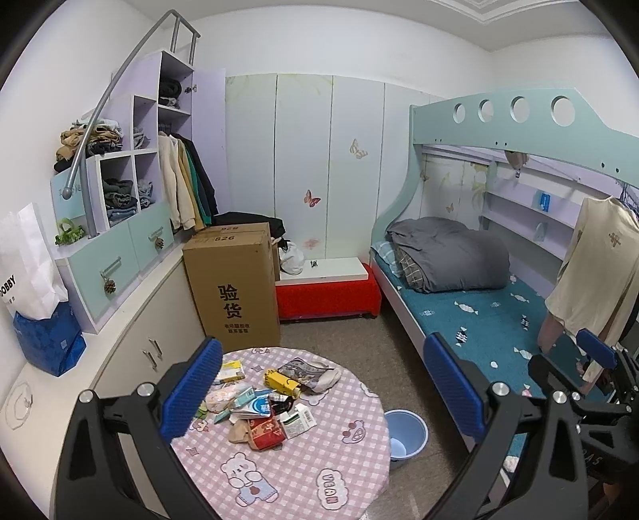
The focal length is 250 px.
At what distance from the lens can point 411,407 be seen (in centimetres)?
117.2

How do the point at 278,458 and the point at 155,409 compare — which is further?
the point at 278,458

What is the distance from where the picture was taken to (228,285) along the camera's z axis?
1.230 meters

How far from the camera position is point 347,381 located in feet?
1.950

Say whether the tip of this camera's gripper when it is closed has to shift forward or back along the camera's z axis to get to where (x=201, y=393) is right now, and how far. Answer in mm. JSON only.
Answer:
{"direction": "back", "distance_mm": 41}

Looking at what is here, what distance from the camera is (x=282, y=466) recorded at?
37.9cm

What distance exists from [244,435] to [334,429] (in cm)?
20.2

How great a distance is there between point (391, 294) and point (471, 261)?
1.964 feet

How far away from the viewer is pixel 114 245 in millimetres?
694

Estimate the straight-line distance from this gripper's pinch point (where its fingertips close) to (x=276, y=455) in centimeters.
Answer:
46.3

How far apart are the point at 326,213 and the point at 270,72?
3.921 ft

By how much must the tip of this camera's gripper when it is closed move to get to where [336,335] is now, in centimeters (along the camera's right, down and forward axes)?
(10.9, 46.2, 163.6)

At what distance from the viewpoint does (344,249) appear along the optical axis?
202.8cm

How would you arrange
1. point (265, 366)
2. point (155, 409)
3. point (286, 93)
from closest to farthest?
1. point (155, 409)
2. point (265, 366)
3. point (286, 93)

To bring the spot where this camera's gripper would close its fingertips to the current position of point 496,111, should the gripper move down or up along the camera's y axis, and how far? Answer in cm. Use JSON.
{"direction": "up", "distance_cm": 74.6}

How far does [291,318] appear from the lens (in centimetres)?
180.7

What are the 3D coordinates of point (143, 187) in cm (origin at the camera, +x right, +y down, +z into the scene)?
(-90.4, -40.9, 96.1)

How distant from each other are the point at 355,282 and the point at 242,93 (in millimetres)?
1616

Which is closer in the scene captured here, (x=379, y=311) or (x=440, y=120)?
(x=440, y=120)

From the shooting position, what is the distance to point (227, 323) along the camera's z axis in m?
1.340

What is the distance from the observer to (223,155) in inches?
59.40

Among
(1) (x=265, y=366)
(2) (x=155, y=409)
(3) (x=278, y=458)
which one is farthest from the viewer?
(1) (x=265, y=366)

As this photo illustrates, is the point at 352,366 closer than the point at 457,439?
No

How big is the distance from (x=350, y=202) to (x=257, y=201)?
70.8 cm

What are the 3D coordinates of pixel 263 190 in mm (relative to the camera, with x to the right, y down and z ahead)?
(-426, -569, 1728)

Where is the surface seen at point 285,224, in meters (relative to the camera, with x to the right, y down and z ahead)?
(-0.278, -0.334, 1.868)

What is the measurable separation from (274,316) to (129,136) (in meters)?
1.252
